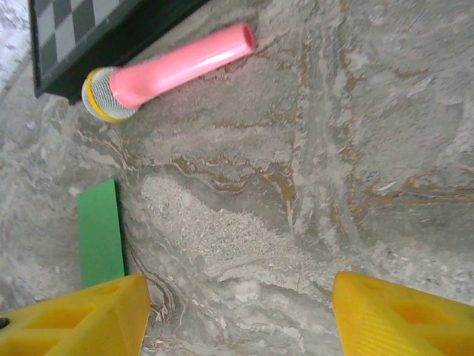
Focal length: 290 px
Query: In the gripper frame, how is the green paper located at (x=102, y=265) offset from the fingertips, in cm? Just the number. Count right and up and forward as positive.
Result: (-15.5, -15.7, 18.6)
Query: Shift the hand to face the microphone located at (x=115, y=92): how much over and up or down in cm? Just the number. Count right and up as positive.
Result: (-10.9, 3.2)
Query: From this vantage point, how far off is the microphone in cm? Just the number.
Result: 25.6
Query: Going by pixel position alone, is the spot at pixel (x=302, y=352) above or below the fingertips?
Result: Below
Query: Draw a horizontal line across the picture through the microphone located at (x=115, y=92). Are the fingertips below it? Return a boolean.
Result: True
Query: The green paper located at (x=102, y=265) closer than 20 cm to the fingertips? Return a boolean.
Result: False
